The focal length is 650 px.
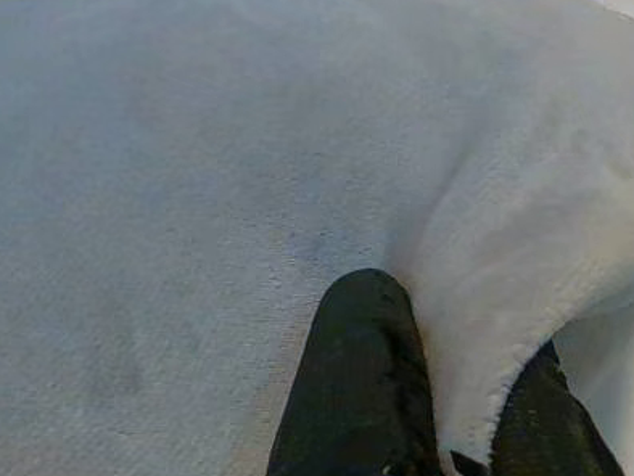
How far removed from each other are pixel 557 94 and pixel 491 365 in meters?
0.083

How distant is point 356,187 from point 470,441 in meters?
0.061

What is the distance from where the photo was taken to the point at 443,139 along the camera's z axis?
119 millimetres

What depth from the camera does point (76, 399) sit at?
9.4 centimetres

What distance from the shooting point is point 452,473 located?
62mm

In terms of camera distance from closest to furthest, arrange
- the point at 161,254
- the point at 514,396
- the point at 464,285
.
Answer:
the point at 514,396
the point at 464,285
the point at 161,254

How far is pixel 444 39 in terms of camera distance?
14.3 cm

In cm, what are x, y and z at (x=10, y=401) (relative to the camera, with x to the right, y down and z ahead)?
(-4.2, 2.3, 9.4)

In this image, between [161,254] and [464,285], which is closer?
[464,285]

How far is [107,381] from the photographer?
0.095m

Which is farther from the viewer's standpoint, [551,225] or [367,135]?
[367,135]

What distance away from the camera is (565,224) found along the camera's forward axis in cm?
9.2

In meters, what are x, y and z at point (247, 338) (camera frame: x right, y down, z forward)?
(-0.010, 0.015, 0.098)

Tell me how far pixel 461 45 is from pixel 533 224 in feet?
0.208

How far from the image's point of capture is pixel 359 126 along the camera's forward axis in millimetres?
124

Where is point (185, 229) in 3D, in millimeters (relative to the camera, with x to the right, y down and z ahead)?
(-22, -1, 114)

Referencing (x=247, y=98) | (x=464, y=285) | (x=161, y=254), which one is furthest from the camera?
(x=247, y=98)

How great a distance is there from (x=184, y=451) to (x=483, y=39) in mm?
107

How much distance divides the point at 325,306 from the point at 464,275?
0.062 ft

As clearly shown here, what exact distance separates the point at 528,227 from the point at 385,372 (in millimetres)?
38

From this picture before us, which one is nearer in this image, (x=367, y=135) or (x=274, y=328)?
(x=274, y=328)

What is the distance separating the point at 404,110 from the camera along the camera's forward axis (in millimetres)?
126

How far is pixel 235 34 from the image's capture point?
14.5 cm
